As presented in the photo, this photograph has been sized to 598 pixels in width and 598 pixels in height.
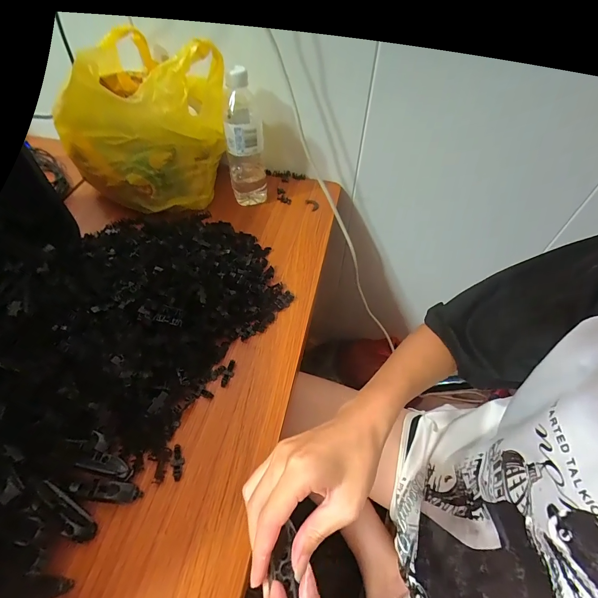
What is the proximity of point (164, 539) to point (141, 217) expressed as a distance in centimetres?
49.2

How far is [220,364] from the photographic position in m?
0.421

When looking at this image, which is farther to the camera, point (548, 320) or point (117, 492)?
point (117, 492)

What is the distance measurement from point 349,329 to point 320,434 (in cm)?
77.4

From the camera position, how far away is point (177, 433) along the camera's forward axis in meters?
0.374

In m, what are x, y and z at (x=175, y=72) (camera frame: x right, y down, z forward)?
(-0.167, -0.306, 0.442)

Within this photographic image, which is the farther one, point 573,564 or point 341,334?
point 341,334

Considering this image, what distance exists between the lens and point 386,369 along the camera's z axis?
0.321 meters

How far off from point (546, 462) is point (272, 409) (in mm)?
259

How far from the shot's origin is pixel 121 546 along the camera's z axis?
0.309 meters

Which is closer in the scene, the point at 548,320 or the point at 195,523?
the point at 548,320

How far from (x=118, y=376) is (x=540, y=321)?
1.348ft

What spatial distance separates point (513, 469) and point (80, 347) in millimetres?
457

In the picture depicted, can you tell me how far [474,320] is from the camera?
0.313 metres

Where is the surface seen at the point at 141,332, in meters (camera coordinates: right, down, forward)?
(-0.190, 0.041, 0.394)

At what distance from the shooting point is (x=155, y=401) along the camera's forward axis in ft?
1.206

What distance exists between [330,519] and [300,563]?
31mm

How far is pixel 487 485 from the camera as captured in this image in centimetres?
33.2

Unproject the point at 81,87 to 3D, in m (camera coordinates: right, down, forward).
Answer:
(-0.289, -0.280, 0.435)

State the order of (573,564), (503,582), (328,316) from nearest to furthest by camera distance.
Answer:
(573,564)
(503,582)
(328,316)

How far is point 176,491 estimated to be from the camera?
0.338m

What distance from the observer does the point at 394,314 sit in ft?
3.055

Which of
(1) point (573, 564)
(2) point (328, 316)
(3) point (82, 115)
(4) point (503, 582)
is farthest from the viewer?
(2) point (328, 316)
